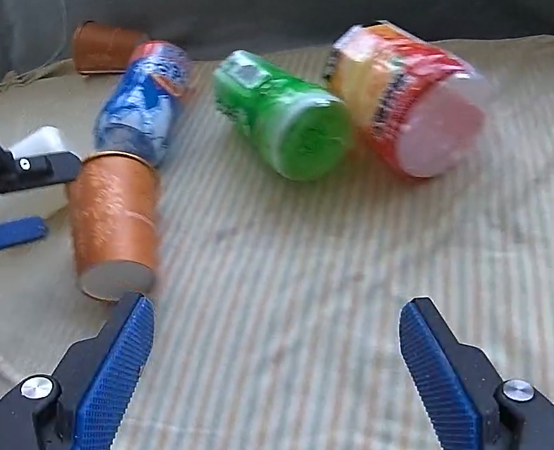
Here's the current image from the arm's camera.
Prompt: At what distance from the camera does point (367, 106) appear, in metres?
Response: It's 0.261 metres away.

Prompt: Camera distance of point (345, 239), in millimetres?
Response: Its depth is about 273 millimetres.

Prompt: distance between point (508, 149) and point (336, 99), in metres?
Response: Estimated: 0.131 metres.

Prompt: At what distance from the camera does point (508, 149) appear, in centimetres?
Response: Point (508, 149) sits about 27.9 centimetres away.

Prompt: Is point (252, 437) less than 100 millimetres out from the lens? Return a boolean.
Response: False

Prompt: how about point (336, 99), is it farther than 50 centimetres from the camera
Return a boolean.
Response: False

